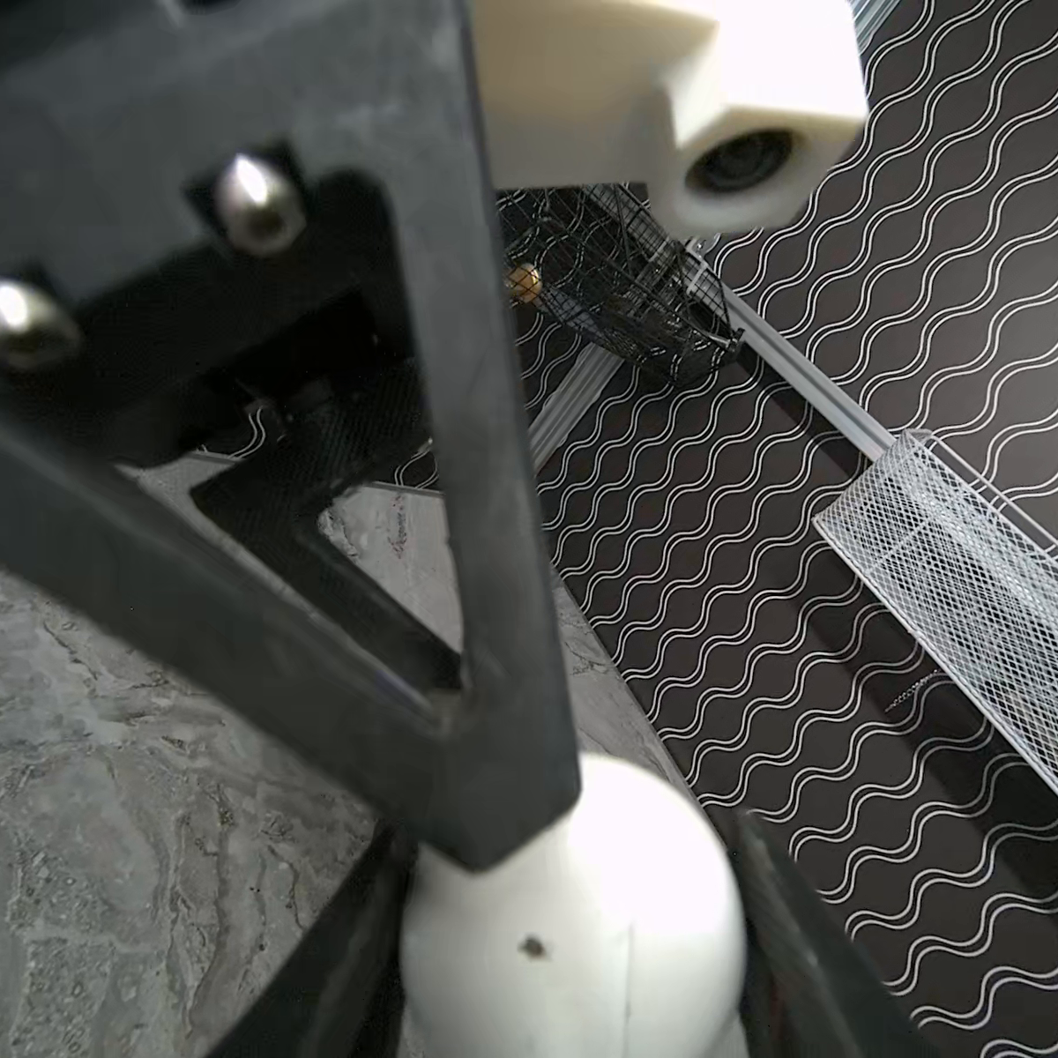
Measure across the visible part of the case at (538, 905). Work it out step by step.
Actual size ≈ 4.5 cm
Edges: (406, 905), (741, 905)
Size in pixels = 741 - 406 = 335 px
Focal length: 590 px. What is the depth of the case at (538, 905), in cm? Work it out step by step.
Depth = focal length · actual size / size in pixels = 590 · 4.5 / 335 = 7.9 cm
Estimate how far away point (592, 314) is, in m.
0.673
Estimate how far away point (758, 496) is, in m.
0.716
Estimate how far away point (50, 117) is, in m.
0.047
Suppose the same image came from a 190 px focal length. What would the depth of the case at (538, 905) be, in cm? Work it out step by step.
Depth = focal length · actual size / size in pixels = 190 · 4.5 / 335 = 2.6 cm
